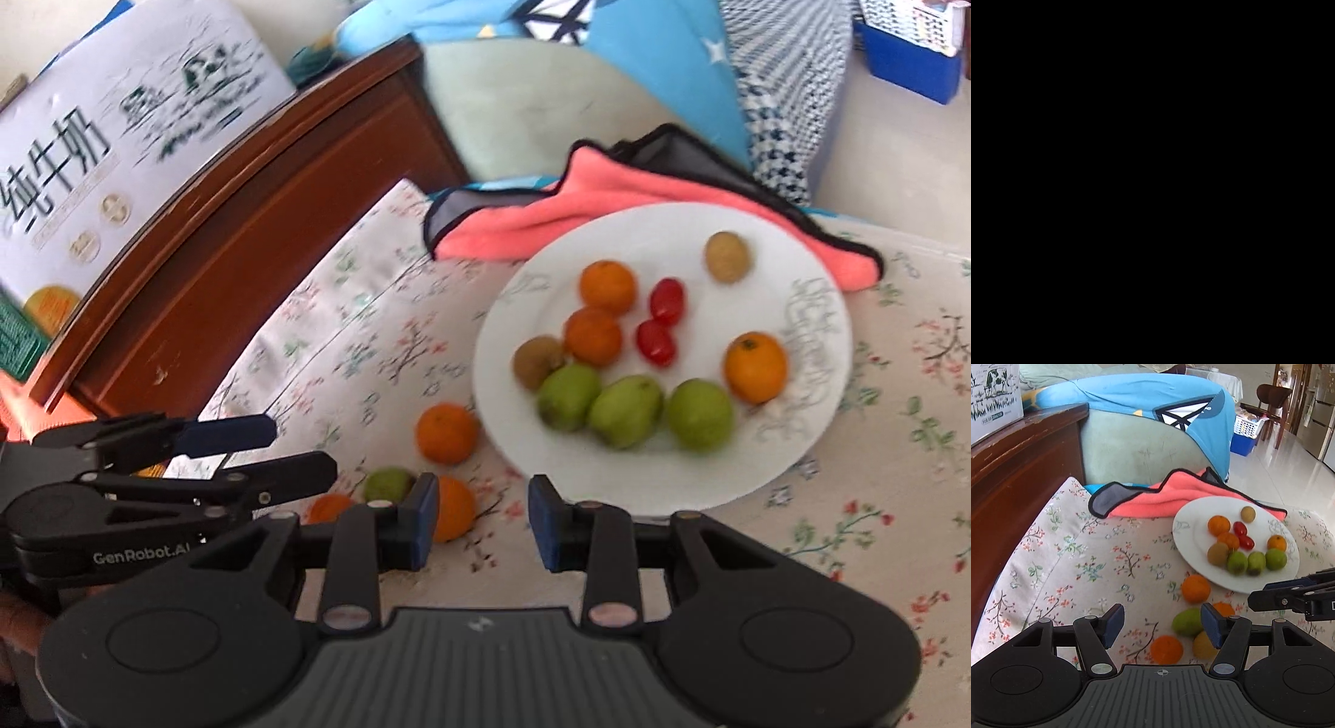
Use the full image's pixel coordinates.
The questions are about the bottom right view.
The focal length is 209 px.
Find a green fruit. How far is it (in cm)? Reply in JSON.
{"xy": [1186, 625], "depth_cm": 19.6}
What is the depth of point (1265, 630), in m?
0.088
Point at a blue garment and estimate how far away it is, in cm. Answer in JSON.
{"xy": [1163, 400], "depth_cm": 30.3}
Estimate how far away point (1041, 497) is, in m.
0.280
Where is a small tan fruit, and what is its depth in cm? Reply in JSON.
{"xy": [1247, 514], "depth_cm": 32.5}
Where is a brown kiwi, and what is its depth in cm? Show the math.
Pixel: (1217, 553)
Edge pixels: (1214, 565), (1221, 542)
Size in the image = √((1221 - 1214)² + (565 - 542)²) = 24 px
Physical size ≈ 3.1 cm
Distance from the camera = focal length · physical size / size in the image = 209 · 3.1 / 24 = 27.0 cm
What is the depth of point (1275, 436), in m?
2.150
